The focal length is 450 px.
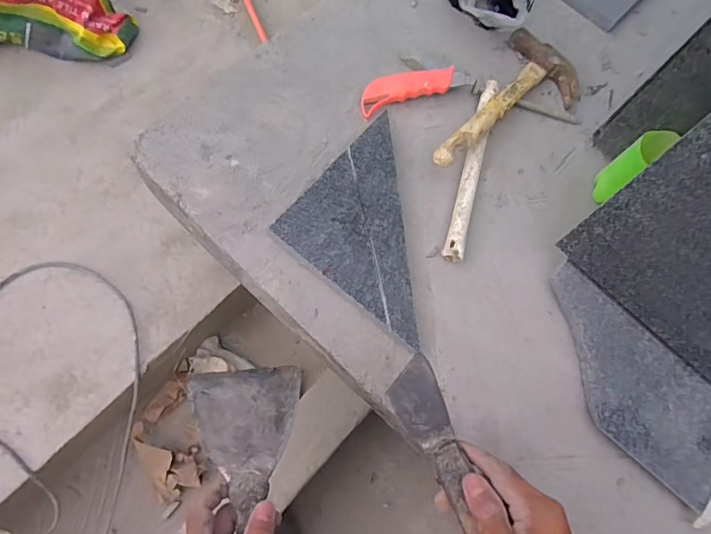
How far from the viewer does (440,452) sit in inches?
13.95

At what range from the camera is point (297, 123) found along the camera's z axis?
0.557 m

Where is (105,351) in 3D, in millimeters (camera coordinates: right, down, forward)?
(-570, 192, 1020)

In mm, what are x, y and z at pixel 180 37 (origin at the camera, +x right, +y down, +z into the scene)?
(-521, -681, 1331)

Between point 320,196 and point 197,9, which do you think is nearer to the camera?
point 320,196

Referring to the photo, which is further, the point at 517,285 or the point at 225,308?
the point at 225,308

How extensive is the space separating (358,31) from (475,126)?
22.5 cm

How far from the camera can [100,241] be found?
3.542 feet

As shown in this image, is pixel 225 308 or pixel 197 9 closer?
pixel 225 308

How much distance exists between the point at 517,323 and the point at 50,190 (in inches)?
45.83

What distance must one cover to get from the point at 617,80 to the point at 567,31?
0.101m

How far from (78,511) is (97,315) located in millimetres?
494

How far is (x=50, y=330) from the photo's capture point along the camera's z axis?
1.006 meters

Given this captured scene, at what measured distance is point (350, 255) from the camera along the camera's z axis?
487mm

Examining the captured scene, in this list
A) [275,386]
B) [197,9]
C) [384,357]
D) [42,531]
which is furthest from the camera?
[197,9]

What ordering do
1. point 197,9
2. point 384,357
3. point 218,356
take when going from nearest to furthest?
point 384,357 → point 218,356 → point 197,9

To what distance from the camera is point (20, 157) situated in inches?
46.25

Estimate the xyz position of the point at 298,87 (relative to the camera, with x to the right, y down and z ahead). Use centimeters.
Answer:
(-7.3, -22.9, 57.2)

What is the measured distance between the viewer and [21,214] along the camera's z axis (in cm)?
110.8

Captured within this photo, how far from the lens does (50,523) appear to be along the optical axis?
0.901m

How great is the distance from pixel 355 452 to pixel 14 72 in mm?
1382

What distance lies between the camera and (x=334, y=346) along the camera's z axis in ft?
1.547

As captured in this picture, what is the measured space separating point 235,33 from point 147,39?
25.6 centimetres
